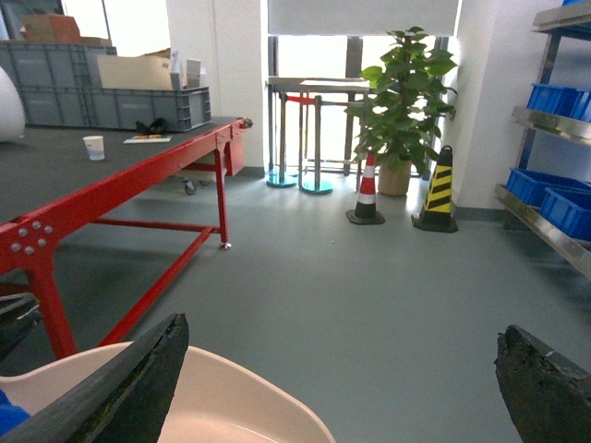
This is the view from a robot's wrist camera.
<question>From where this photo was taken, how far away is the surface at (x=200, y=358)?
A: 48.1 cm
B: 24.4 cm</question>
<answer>B</answer>
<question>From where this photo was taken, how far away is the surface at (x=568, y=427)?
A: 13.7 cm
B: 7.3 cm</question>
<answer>B</answer>
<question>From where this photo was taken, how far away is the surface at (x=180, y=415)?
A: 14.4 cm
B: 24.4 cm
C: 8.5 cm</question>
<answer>B</answer>
